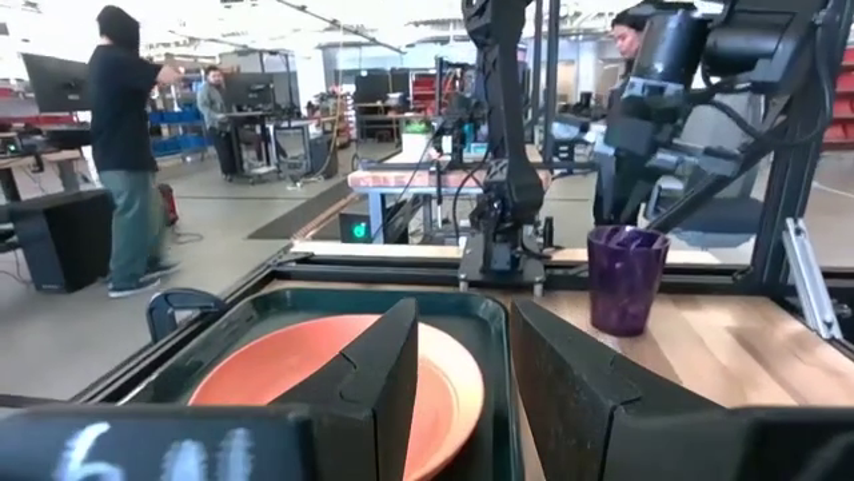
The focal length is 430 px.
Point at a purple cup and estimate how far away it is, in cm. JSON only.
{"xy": [626, 273], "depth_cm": 48.4}
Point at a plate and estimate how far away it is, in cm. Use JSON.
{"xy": [274, 361], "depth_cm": 44.4}
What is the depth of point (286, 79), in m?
5.070
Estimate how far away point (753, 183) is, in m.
2.302
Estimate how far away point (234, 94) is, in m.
5.063
